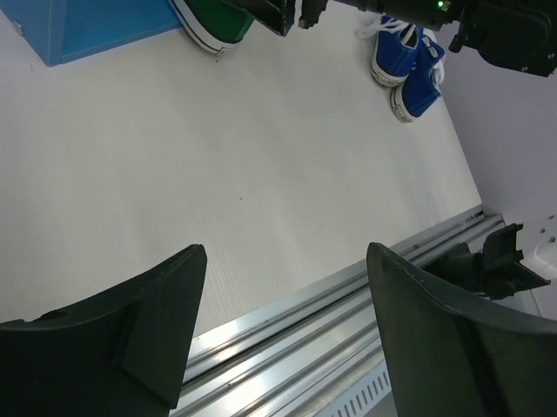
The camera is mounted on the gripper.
<question>The green shoe at pixel (213, 23): still ahead of the fingertips after they advance 20 cm in the direction they face? Write 1 for yes and 0 for no.</question>
<answer>1</answer>
<question>Does reaching the green shoe at pixel (213, 23) mean moving the hand left or right?</question>
<answer>That's left.</answer>
